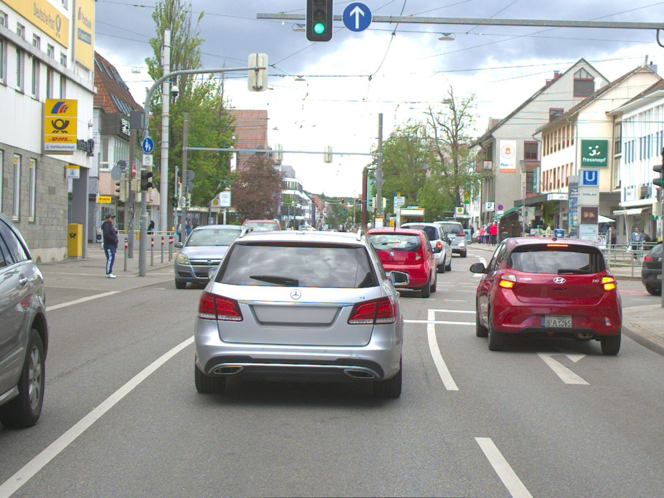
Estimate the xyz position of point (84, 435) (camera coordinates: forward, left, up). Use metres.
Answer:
(10.24, 1.78, -1.33)

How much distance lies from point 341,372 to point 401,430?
0.78m

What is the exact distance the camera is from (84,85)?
4960 centimetres

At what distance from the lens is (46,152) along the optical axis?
4341cm

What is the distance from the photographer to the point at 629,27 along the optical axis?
27.7 metres

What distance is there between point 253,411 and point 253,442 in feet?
4.66

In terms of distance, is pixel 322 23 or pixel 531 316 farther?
pixel 322 23

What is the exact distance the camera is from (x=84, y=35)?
49485 millimetres

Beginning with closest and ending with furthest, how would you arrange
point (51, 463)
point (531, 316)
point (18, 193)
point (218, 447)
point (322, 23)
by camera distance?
point (51, 463), point (218, 447), point (531, 316), point (322, 23), point (18, 193)

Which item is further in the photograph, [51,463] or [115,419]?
[115,419]

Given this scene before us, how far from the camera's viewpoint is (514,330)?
17566 mm

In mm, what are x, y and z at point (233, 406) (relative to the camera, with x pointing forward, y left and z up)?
(11972, 832, -1318)

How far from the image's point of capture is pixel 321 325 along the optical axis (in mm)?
11456

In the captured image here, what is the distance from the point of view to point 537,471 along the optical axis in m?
9.22

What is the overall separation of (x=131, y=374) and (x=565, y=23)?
1589 centimetres

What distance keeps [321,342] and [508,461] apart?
2.34 metres

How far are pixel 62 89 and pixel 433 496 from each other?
1572 inches

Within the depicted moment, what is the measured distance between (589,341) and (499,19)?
11.4m

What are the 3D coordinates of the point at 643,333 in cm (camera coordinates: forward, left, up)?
(2109, -464, -126)

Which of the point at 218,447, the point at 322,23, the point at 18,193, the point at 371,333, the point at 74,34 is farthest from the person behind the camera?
the point at 74,34

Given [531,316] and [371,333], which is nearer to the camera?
[371,333]

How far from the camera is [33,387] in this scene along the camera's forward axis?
10347mm

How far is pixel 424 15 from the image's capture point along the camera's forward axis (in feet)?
90.4
